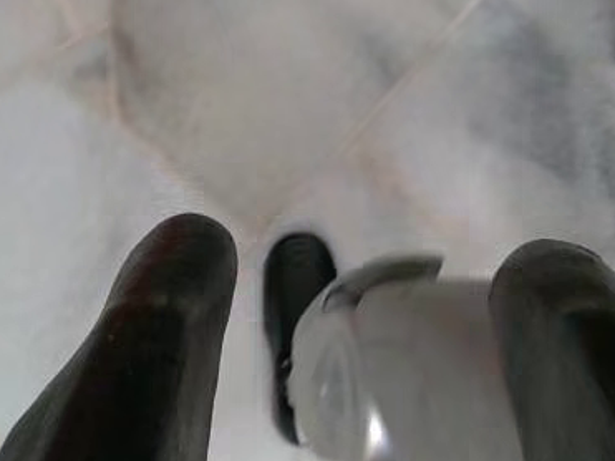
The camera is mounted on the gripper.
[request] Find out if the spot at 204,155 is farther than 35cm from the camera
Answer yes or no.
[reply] Yes.
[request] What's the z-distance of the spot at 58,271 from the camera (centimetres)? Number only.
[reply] 62.2
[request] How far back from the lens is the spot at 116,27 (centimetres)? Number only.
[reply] 62.7
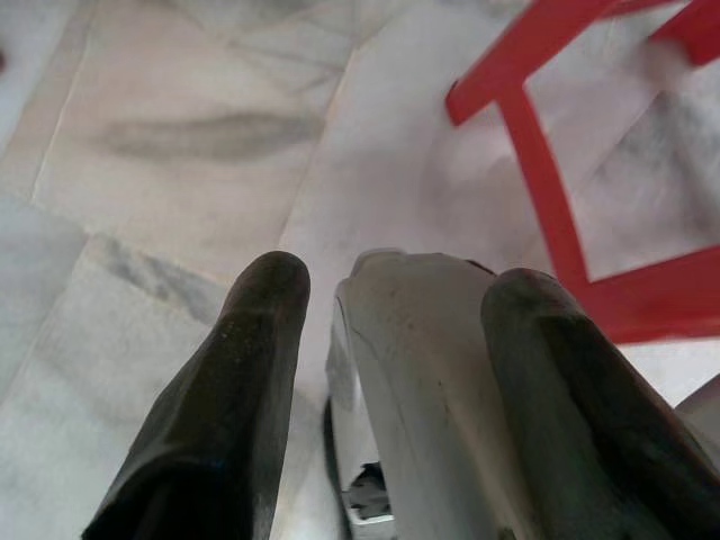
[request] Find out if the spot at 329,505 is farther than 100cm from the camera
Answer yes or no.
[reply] No.
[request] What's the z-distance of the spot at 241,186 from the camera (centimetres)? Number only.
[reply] 53.3
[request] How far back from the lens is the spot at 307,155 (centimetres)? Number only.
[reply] 54.2
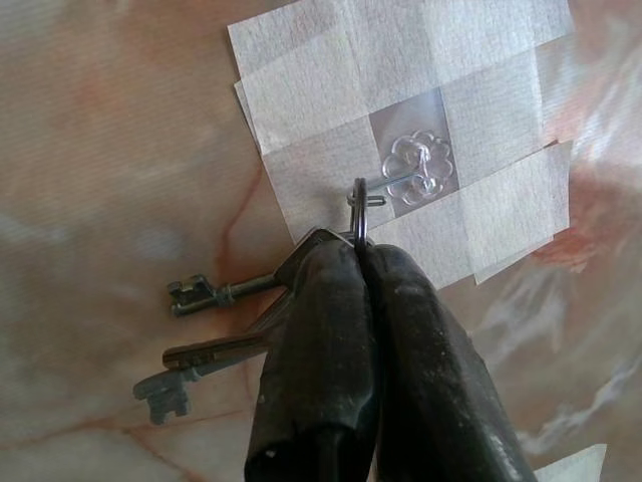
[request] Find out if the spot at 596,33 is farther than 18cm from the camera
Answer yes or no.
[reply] No.
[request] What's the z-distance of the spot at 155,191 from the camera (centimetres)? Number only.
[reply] 11.3
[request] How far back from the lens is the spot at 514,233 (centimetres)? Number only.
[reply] 14.8
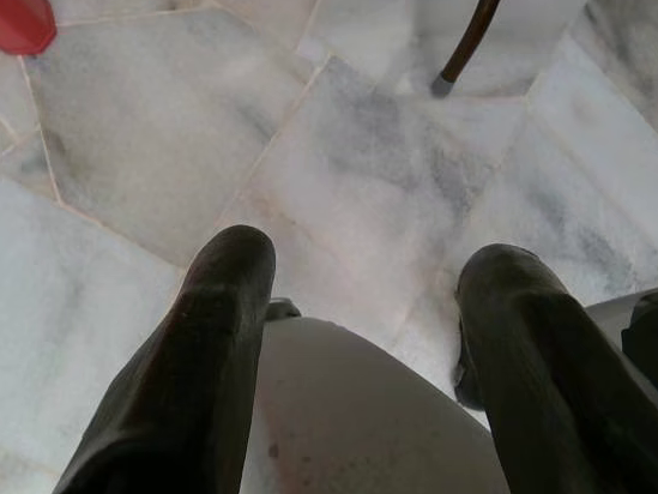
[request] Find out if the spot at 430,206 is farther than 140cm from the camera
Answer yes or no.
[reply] No.
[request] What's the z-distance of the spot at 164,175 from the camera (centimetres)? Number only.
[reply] 60.4
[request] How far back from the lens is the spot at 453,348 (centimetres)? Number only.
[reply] 65.2
